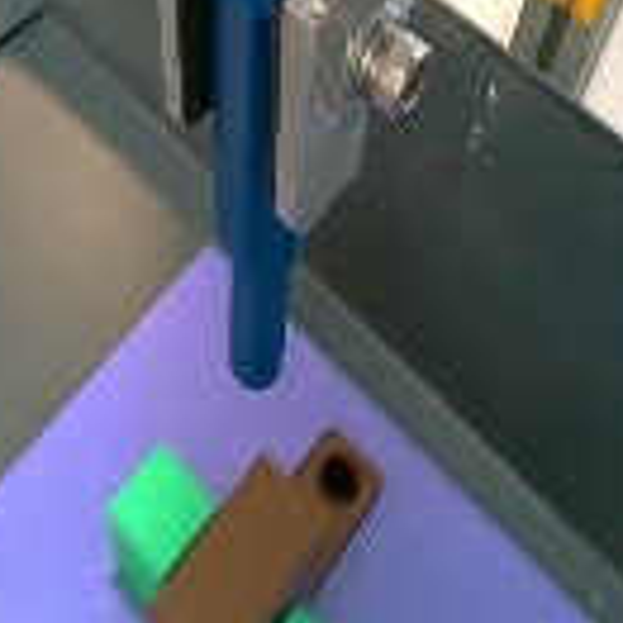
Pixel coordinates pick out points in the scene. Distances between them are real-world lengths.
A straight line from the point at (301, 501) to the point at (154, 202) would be 257 mm long.
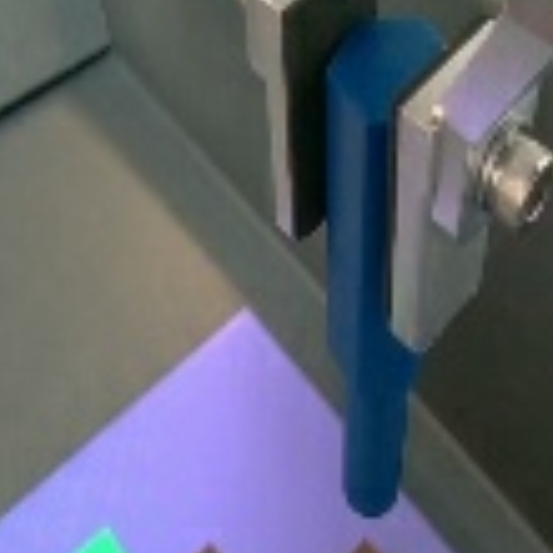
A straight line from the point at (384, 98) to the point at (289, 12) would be 19 mm long.
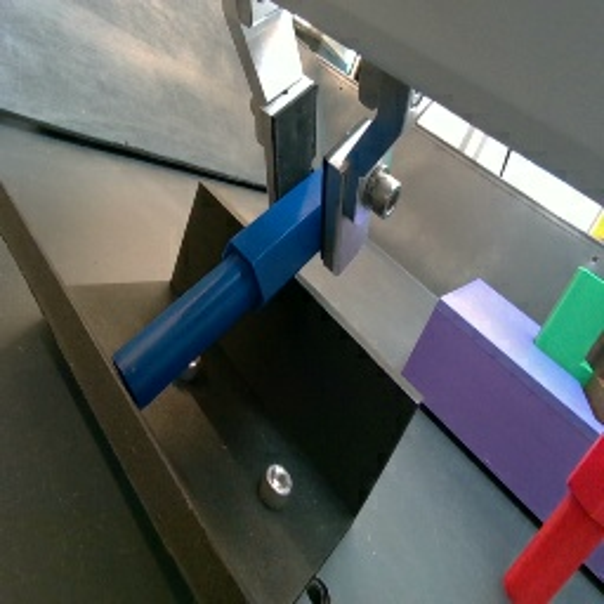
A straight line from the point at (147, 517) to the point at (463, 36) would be 113 mm long.
